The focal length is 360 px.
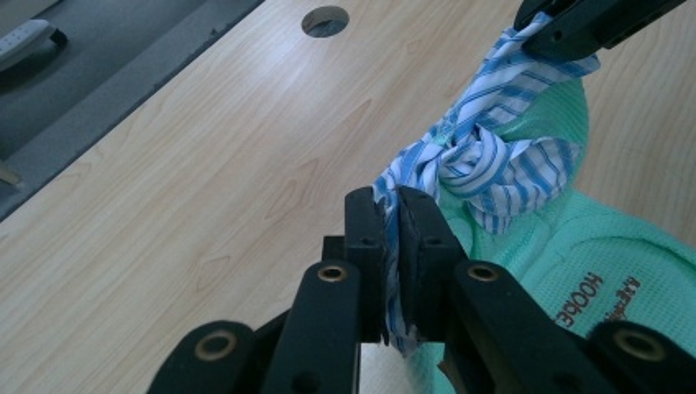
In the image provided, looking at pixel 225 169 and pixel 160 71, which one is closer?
pixel 225 169

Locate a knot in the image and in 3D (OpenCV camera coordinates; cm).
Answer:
(460,160), at (3.3, -1.1, 10.5)

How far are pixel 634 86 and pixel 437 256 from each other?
301mm

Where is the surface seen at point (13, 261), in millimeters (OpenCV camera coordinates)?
(-262, 51, 277)

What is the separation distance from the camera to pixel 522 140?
0.121m

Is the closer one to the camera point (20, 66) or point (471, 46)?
point (471, 46)

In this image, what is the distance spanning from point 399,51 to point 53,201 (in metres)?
0.327

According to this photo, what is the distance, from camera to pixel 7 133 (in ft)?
3.666

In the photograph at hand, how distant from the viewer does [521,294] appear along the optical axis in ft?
0.206

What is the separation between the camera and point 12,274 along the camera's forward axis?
0.272 meters

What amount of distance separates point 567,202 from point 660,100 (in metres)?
0.122

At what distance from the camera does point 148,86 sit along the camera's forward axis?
1.122 metres

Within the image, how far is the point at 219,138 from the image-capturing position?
30.6 cm

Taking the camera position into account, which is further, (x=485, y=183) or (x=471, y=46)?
(x=471, y=46)

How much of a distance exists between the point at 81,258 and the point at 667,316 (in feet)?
1.284

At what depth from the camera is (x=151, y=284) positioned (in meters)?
0.253

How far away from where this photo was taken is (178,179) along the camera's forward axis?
292mm

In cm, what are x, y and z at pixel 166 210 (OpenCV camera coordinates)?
(-14.3, 1.1, 28.0)
